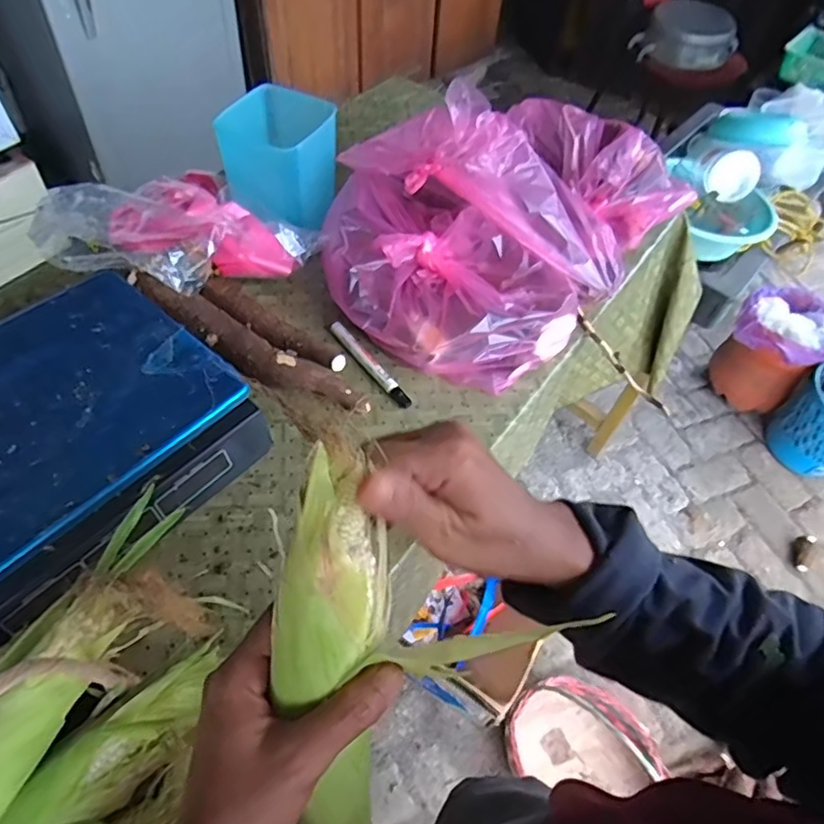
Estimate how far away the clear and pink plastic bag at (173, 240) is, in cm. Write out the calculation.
Opposite edges: (48, 261), (315, 232)
True span ≈ 31.6 cm
Span in pixels = √((315 − 48)² + (261 − 232)²) = 269 px
Focal length ≈ 590 px
Depth = focal length × true span ÷ span in pixels = 590 × 31.6 ÷ 269 = 69.3 cm
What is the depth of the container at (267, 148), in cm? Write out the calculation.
Opposite edges: (275, 84), (275, 221)
True span ≈ 17.5 cm
Span in pixels = 221 − 84 = 137 px
Depth = focal length × true span ÷ span in pixels = 590 × 17.5 ÷ 137 = 75.4 cm
